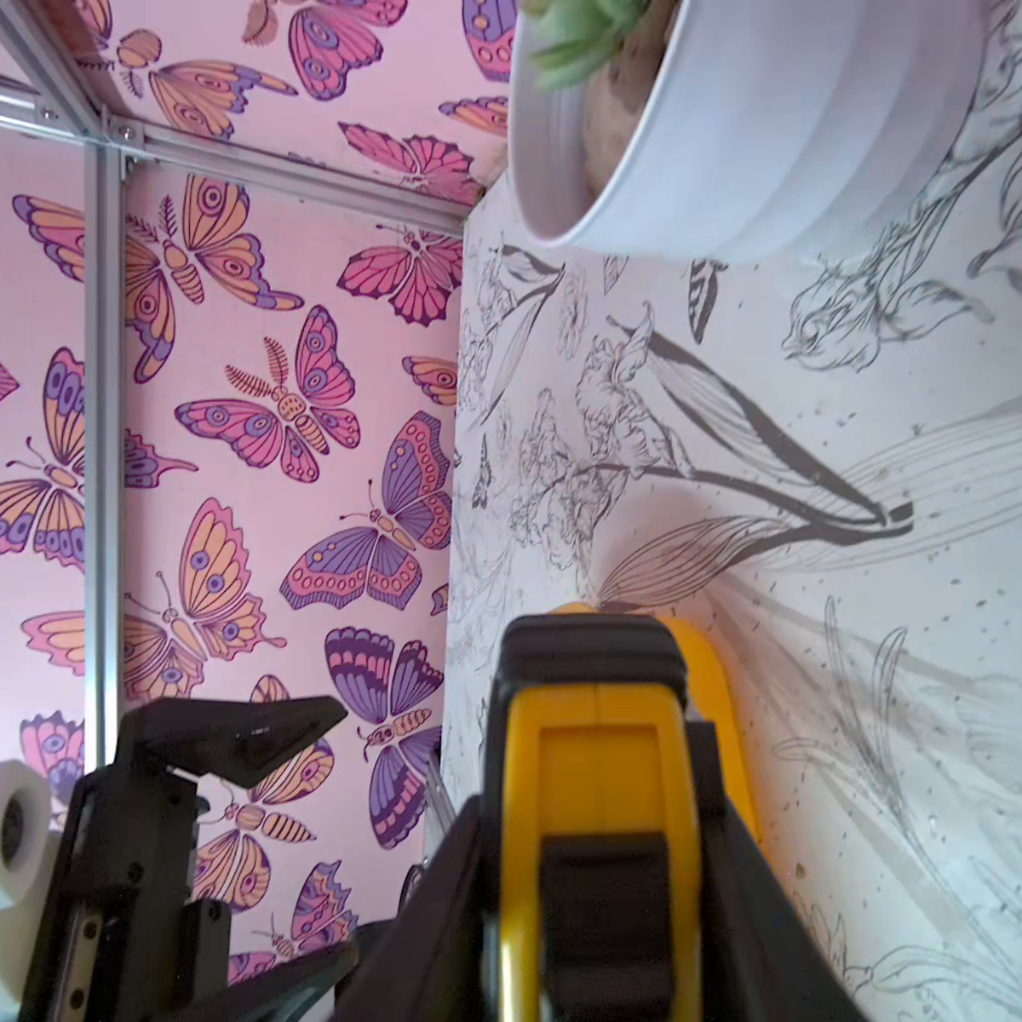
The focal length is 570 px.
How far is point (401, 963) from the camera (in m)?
0.06
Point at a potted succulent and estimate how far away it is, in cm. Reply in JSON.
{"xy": [725, 129], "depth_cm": 13.9}
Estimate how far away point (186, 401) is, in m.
0.70
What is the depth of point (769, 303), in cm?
25.6
